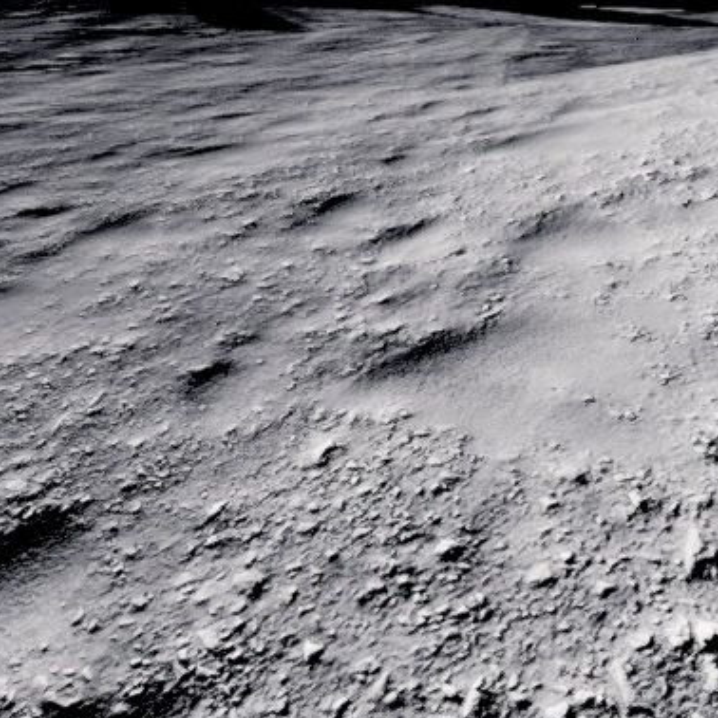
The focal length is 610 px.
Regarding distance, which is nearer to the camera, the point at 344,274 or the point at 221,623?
the point at 221,623

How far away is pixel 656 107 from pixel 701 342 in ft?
15.9

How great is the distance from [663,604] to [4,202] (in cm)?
735

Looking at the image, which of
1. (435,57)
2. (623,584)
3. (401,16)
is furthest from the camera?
(401,16)

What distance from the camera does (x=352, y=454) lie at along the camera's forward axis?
300 centimetres

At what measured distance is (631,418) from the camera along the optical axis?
280 cm

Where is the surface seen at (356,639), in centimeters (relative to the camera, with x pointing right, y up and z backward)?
(-1, -99, -224)

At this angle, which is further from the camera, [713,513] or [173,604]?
[173,604]

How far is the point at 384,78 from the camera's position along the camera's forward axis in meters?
11.1

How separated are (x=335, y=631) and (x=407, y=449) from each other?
92cm

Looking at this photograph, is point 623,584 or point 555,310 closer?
point 623,584

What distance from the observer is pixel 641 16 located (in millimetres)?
20666

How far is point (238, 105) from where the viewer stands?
33.6 ft

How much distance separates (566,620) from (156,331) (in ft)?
10.4

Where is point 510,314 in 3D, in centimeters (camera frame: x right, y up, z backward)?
(92, 28, -372)

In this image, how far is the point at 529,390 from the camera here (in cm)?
310

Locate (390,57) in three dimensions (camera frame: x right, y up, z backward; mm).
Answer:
(676, 6622, -12887)

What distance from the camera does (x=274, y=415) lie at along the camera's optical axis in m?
3.41

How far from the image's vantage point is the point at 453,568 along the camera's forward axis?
93.7 inches

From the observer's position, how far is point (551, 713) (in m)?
1.92

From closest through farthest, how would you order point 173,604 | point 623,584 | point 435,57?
point 623,584 < point 173,604 < point 435,57

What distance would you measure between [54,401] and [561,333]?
3021 millimetres

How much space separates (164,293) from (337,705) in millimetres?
3403
